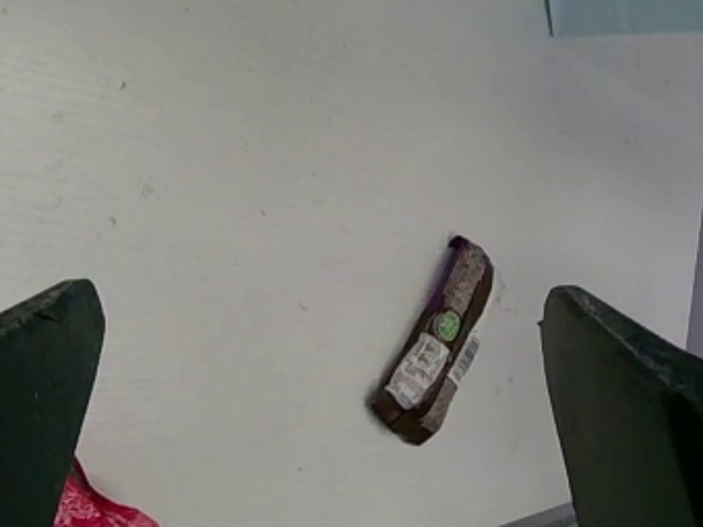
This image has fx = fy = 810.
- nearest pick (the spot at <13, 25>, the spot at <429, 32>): spot at <13, 25>
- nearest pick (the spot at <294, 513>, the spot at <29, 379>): spot at <29, 379>
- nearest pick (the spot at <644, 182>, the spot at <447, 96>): spot at <447, 96>
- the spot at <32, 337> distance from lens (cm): 11.9
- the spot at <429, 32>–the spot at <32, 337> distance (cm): 38.6
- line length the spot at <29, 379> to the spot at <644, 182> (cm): 66.6
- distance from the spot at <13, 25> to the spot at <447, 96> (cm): 26.7
